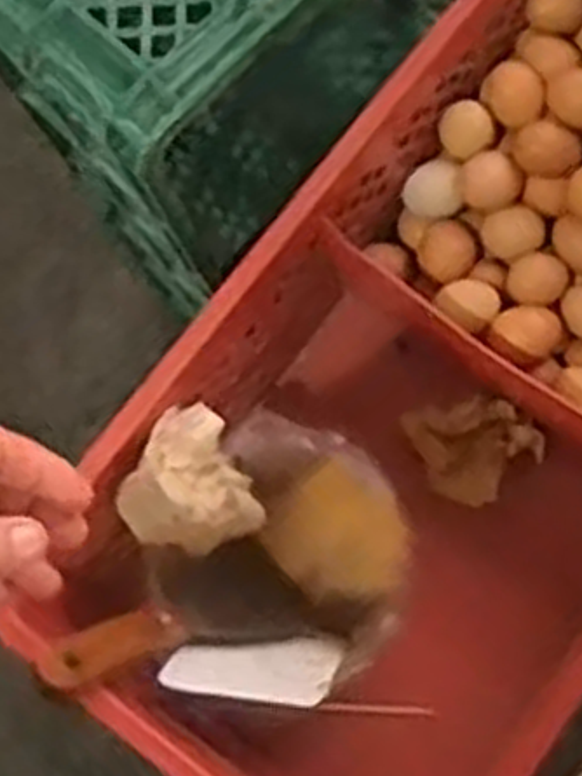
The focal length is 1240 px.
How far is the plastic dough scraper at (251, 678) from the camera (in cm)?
76.8
